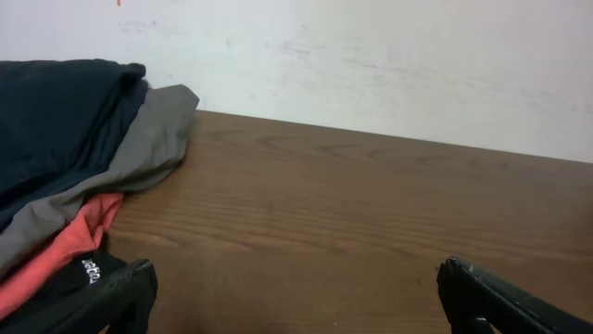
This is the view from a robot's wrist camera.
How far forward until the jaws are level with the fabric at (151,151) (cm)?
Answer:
Approximately 25.6 cm
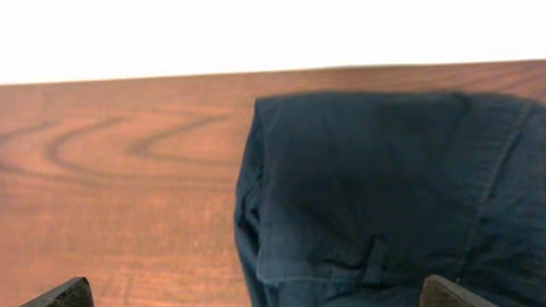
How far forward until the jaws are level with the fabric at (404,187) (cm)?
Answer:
Approximately 17.2 cm
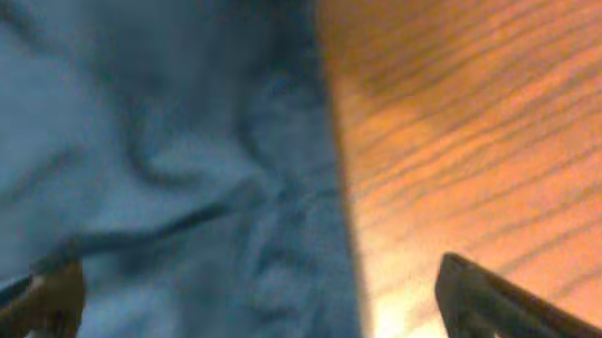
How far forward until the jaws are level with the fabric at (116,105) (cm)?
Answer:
Approximately 8.7 cm
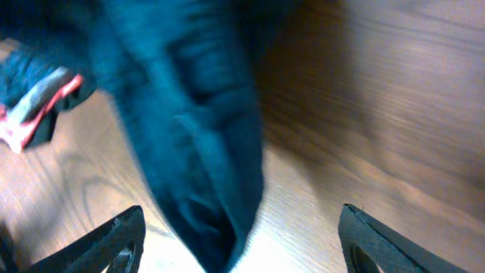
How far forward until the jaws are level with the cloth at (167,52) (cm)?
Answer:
Approximately 6.2 cm
